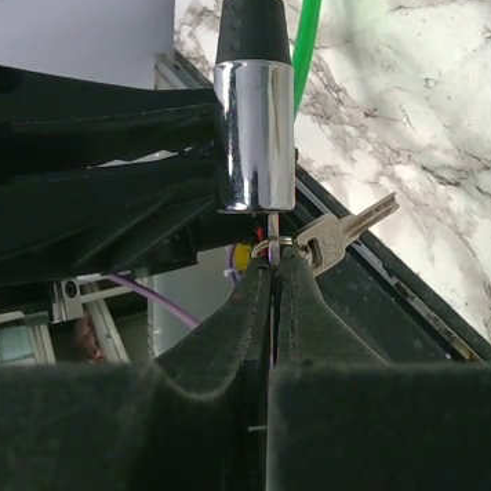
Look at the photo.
Operator: Would swinging the camera right bring the small silver key at (324, 240) closer to the middle of the image?
Robot: Yes.
Operator: Would the centre of the photo get closer to the small silver key at (324, 240) if the small silver key at (324, 240) were nudged slightly leftward?
Robot: Yes.
Operator: Reading the image line by line, starting at the top like a page of text, which of the small silver key at (324, 240) or the silver cylinder at (254, 88) comes later?
Robot: The small silver key.
